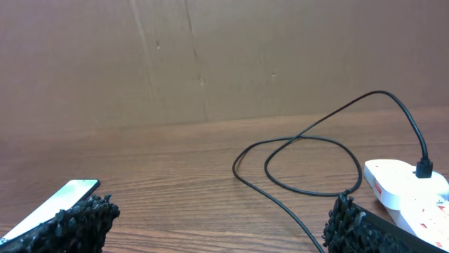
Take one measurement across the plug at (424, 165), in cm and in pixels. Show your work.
Physical size ≈ 2.3 cm
Opposite edges: (424, 158), (424, 178)
Size in pixels = 178 - 158 = 20 px
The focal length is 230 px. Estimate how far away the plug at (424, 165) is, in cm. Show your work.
Distance from the camera = focal length * physical size / size in pixels = 230 * 2.3 / 20 = 26.4 cm
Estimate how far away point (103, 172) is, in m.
0.500
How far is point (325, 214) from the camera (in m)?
0.305
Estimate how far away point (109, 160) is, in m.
0.547
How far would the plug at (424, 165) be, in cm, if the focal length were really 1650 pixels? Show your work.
Distance from the camera = focal length * physical size / size in pixels = 1650 * 2.3 / 20 = 189.7 cm
